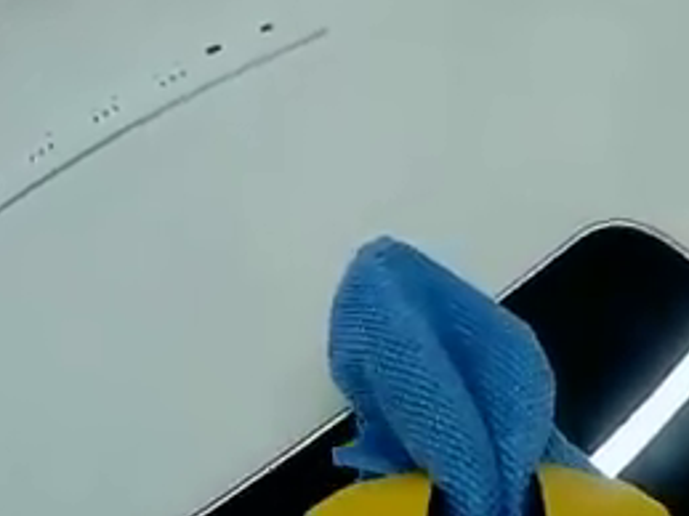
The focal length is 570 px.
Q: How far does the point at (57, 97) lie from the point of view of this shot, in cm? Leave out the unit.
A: 31.8
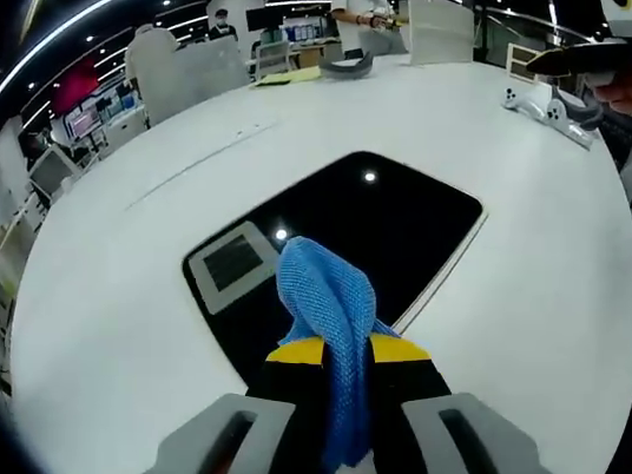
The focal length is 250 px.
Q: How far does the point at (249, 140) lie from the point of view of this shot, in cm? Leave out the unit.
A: 36.6
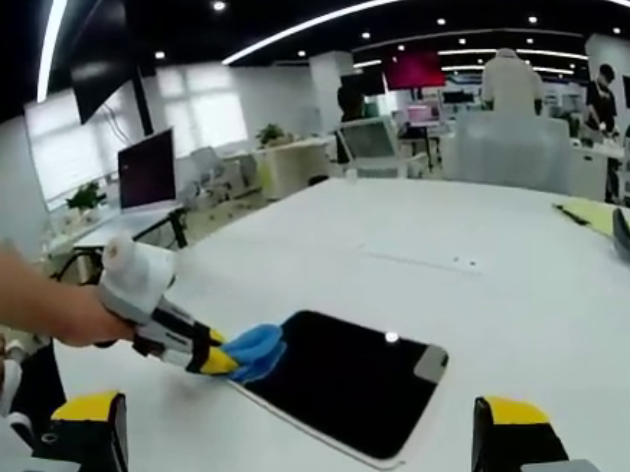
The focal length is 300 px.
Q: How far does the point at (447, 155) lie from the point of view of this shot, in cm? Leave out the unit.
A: 247.8
